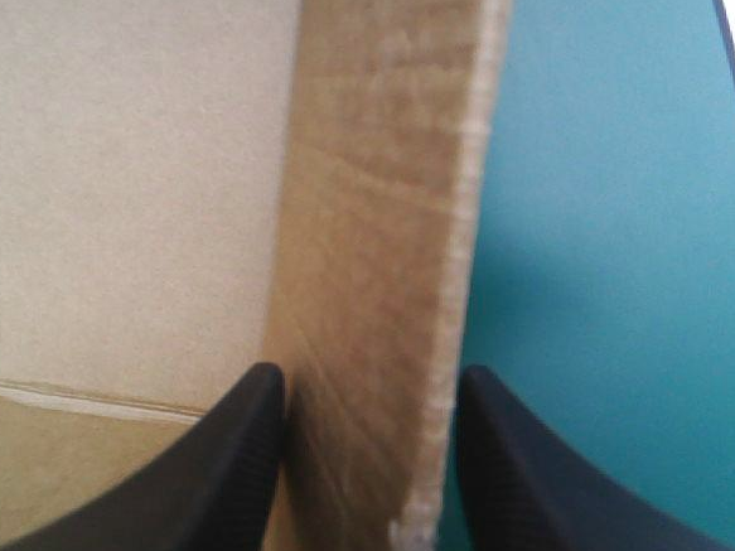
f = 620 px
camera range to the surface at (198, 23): 14 centimeters.
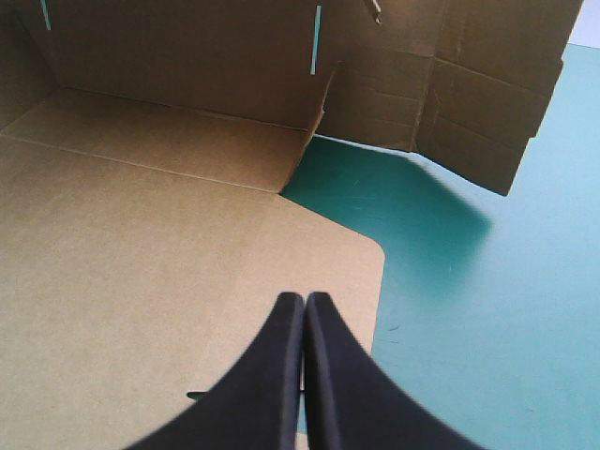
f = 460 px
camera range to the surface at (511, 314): 32 centimeters.
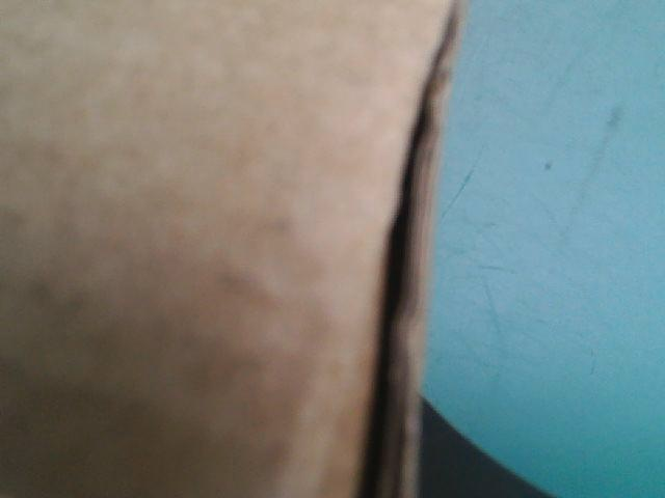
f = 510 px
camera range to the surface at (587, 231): 24 centimeters.
